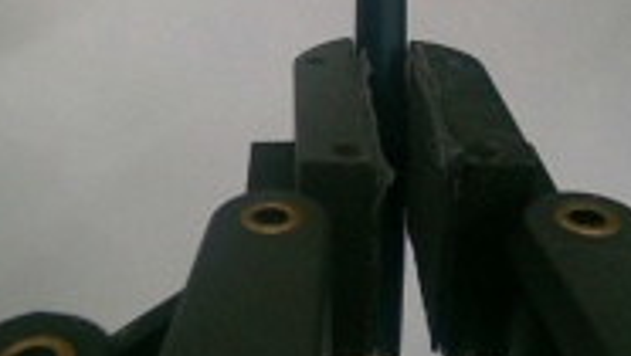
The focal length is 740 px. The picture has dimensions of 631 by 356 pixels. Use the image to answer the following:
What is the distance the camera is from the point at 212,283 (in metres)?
0.065

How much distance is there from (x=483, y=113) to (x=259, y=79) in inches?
5.79

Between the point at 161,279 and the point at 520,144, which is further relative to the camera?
the point at 161,279

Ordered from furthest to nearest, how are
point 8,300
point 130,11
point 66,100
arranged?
point 130,11 > point 66,100 > point 8,300

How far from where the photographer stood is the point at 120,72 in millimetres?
219

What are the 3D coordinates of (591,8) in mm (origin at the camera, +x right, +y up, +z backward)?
(106, 65, -277)

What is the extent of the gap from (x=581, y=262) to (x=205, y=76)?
17.0 cm

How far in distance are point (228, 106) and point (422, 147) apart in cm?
13.6

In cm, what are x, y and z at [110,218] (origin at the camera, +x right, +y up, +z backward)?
(-5.2, -1.0, -18.9)

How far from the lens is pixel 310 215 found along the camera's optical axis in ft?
0.242

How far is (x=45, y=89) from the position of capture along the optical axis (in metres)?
0.210

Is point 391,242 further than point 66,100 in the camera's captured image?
No

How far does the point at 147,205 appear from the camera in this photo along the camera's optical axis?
7.61 inches

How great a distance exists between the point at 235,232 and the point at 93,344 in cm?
1.7

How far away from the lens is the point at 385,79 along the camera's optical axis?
0.099 m

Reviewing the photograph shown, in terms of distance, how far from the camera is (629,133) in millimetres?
240

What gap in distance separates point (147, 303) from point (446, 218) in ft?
0.376

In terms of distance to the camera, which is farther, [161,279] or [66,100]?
[66,100]

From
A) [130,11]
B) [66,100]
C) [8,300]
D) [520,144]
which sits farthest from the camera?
[130,11]

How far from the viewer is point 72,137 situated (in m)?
0.202

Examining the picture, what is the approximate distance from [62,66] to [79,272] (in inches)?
2.72

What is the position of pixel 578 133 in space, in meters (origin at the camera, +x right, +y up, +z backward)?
(0.084, 0.014, -0.236)

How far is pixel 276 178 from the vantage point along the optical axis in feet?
0.286
